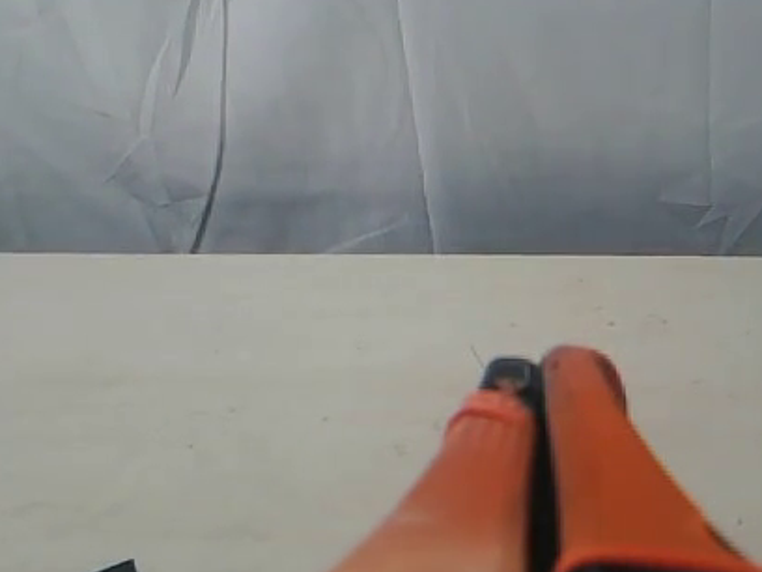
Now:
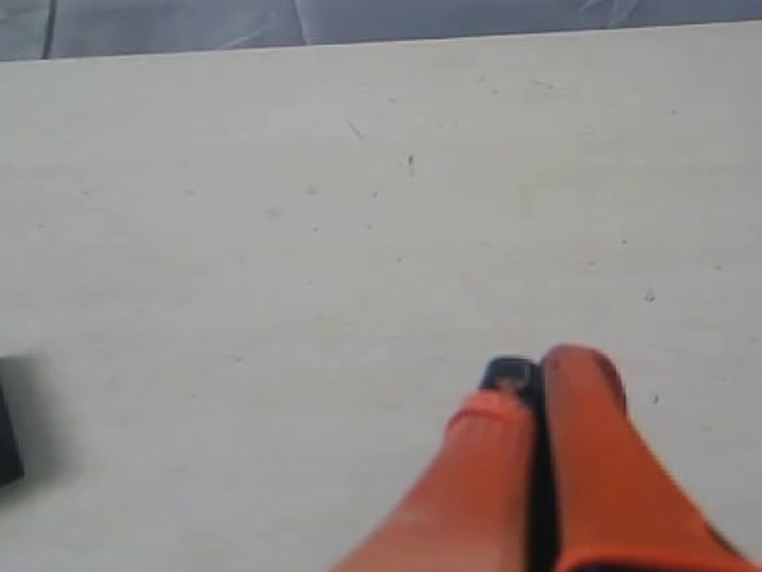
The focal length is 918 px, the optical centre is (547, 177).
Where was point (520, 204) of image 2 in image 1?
hidden
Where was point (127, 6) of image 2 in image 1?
[277, 199]
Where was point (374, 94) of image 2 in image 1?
[496, 314]
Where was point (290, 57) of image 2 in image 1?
[420, 265]
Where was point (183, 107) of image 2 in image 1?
[322, 316]
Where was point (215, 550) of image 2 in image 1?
out of view
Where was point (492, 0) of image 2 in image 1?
[609, 212]
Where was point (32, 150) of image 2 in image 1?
[186, 354]
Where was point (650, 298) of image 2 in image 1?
out of view
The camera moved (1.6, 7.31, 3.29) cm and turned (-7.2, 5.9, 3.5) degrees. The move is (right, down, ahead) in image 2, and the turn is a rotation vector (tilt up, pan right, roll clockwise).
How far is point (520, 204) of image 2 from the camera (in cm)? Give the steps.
Same point in image 1: hidden, so can't triangulate
Depth by eye ≈ 48.7 cm
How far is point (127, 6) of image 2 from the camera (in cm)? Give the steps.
Same point in image 1: (277, 199)
Lens distortion: small
Corrected for the turn = (277, 199) rotated by (7.2, -5.9, -3.5) degrees = (168, 102)
Shift in y = 102 - 6 = 96 px
Pixels from centre = 102 - 177 = -75 px
Depth = (focal length × move down - pixels from centre × move ahead) / shift = (918 × 7.31 - (-75) × 3.29) / 96 = (6710.58 - (-246.75)) / 96 = 6957.33 / 96 = 72.5 cm
